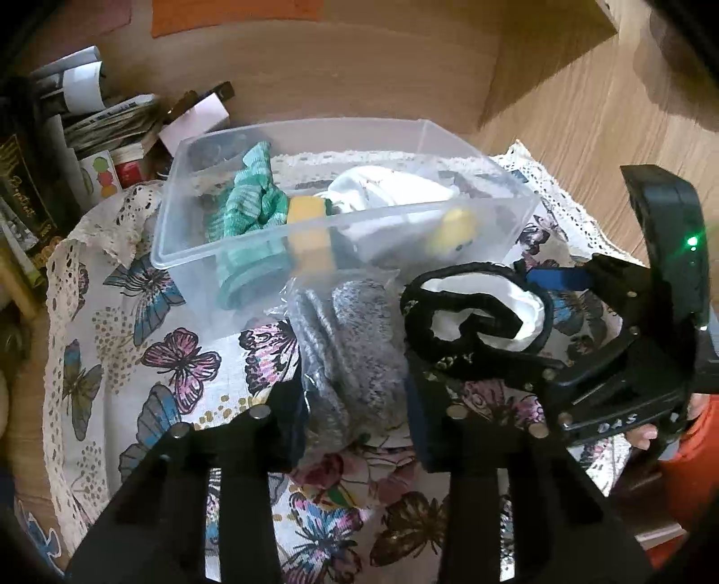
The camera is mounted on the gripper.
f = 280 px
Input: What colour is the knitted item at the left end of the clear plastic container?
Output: The knitted item is green.
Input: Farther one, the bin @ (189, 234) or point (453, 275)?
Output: Point (453, 275), it's more distant.
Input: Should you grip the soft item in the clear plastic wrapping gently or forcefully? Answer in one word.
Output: Gently
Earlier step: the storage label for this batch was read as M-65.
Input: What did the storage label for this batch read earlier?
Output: The storage label for this batch read M-65.
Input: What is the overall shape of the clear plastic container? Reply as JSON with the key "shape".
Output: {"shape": "rectangular"}
